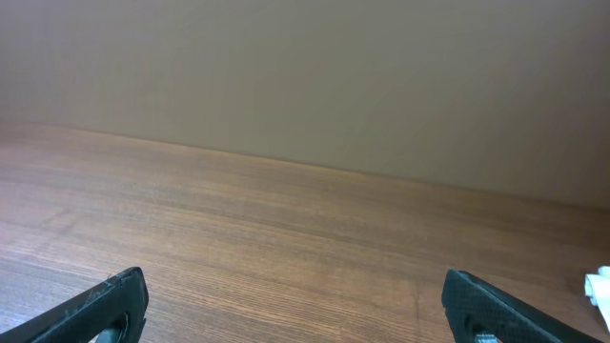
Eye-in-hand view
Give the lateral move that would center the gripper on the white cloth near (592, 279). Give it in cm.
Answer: right 32.9
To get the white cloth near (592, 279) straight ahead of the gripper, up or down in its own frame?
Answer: down
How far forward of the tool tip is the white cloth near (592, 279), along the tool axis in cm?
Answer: 19.7
